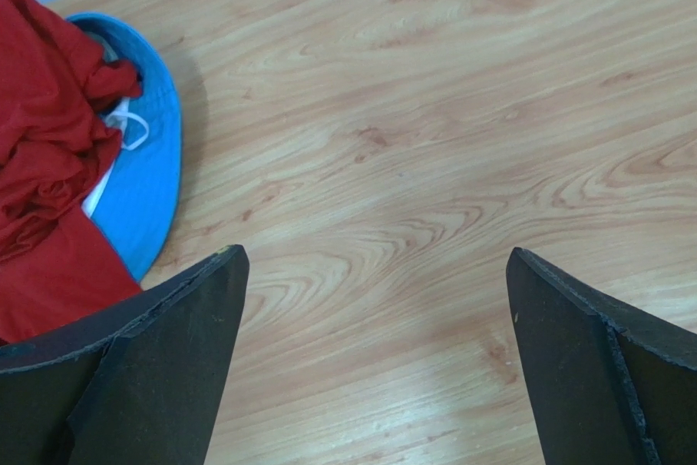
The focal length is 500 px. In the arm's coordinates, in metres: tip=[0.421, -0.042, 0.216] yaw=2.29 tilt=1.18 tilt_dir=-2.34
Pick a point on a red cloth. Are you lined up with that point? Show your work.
Red cloth: pixel (8, 82)
Going straight down, the gripper lands at: (433, 314)
Error right in the picture ≈ -0.266 m
Error up in the picture ≈ 0.140 m
Picture right, in the arm's axes = (cos(yaw), sin(yaw)) = (cos(2.29), sin(2.29)) = (-0.659, 0.752)
Picture up, in the arm's axes = (-sin(yaw), cos(yaw)) = (-0.752, -0.659)
Move = error right × picture right + error up × picture up = -0.266 × (-0.659, 0.752) + 0.140 × (-0.752, -0.659) = (0.070, -0.292) m
Goal = tip + move = (0.421, -0.042) + (0.070, -0.292) = (0.491, -0.334) m
Length of the move = √(0.070² + (-0.292)²) = 0.300 m
Lined up (within 0.02 m)? 0.300 ≥ 0.02, so no
